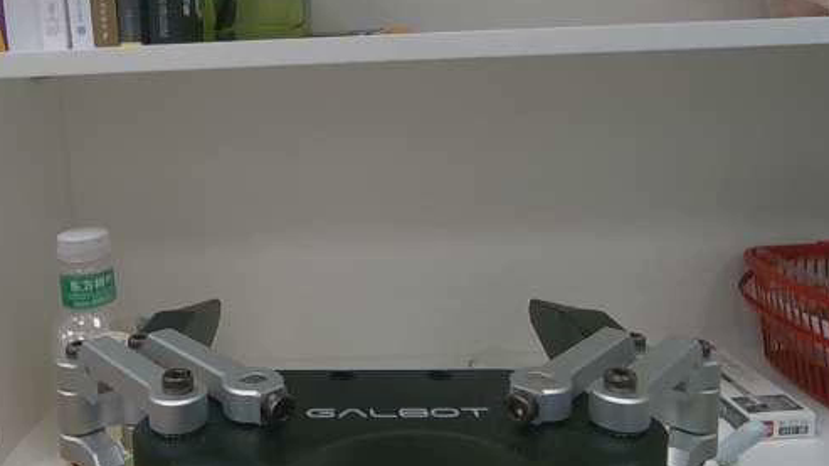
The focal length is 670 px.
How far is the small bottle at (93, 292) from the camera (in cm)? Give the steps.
True size ≈ 4.0 cm
Edge pixels: (62, 292), (115, 293)
Apparent size = sqrt((115 - 62)^2 + (293 - 292)^2) = 53 px
Depth = focal length * true size / apparent size = 670 * 4.0 / 53 = 50.6 cm
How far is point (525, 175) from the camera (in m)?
0.710
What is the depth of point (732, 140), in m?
0.700
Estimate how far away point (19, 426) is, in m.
0.600
